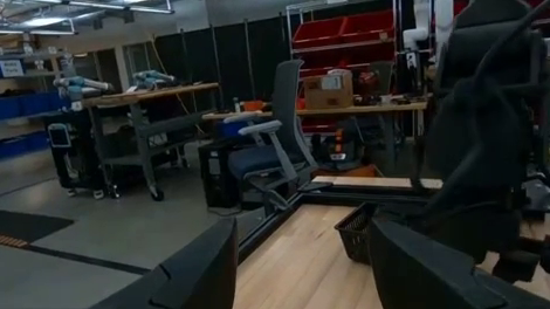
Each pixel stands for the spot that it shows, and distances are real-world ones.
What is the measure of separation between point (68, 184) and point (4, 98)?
1782 millimetres

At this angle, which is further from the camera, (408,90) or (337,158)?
(408,90)

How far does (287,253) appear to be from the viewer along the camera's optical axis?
0.579 meters

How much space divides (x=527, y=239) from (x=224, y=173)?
2.852 meters

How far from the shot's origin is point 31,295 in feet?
6.941

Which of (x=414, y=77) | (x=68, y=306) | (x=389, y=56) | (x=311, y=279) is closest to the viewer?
(x=311, y=279)

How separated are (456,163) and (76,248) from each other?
9.653 feet

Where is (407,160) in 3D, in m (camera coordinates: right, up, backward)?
(1.065, -0.053, -3.025)

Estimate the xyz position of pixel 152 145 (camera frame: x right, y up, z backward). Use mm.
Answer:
(-1203, 84, -3750)

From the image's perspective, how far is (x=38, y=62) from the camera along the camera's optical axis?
17.243 ft

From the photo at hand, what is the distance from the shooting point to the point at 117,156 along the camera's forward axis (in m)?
3.693

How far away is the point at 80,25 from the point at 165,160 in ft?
8.839

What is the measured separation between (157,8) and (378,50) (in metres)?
3.379

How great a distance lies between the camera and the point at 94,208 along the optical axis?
3502mm

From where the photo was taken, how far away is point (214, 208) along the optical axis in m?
3.166

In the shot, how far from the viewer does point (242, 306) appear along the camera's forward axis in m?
0.457

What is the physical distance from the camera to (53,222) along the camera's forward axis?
322.9cm

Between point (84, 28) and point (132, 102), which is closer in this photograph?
point (132, 102)

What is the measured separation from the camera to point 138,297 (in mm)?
61

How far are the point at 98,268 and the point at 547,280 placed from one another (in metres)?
2.453

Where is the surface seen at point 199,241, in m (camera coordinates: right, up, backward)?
(-0.017, -0.020, -0.086)

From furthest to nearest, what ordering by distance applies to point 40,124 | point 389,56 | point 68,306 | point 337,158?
1. point 40,124
2. point 389,56
3. point 337,158
4. point 68,306

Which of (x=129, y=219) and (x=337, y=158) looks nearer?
(x=337, y=158)
